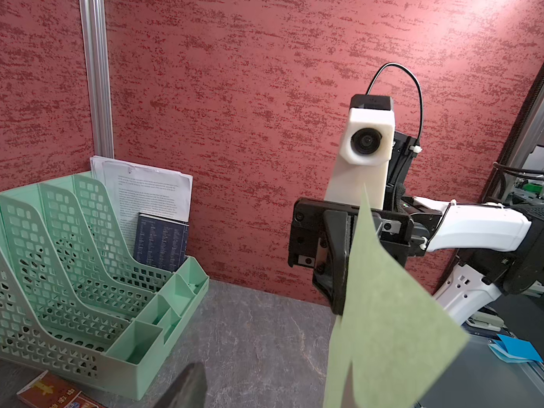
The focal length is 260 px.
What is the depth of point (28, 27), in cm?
47.3
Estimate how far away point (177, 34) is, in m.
0.60
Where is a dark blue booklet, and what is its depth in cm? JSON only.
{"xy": [160, 247], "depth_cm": 69.1}
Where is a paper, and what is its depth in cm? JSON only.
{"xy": [380, 392], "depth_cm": 6.4}
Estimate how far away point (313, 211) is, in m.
0.22
